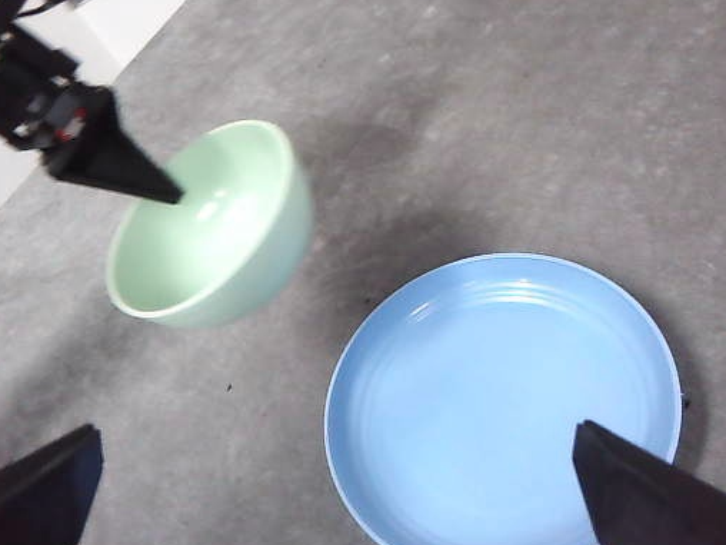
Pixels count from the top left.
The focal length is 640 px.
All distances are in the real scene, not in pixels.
Between point (490,495) and point (480,361), the distance is 3 inches.
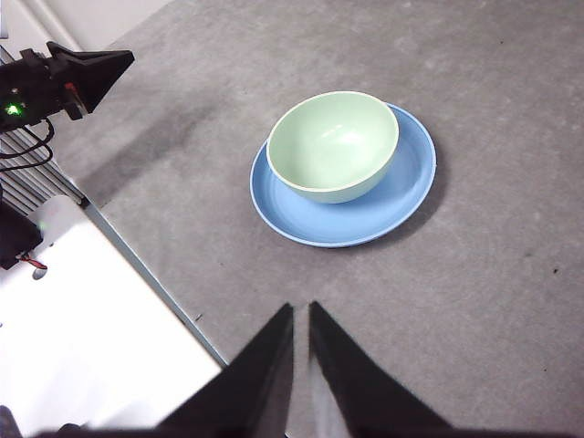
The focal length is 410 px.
Between point (531,192) and point (67,74), the distance is 19 inches.
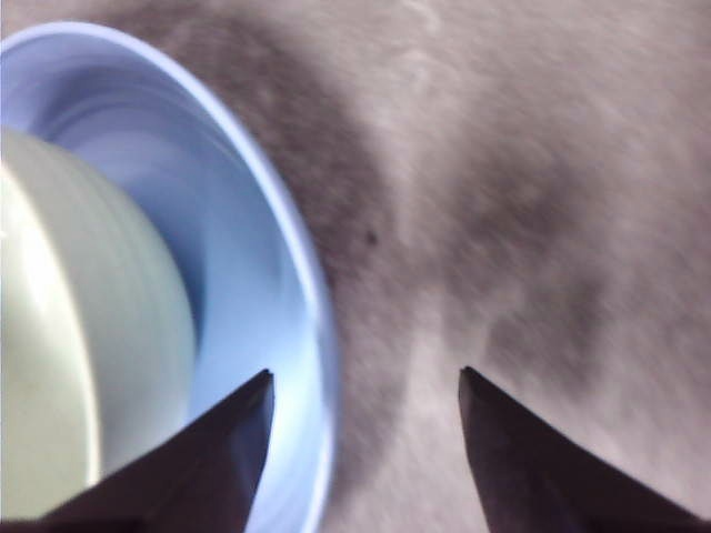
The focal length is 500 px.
Between point (180,351) and point (593,436), the distance is 4 inches.
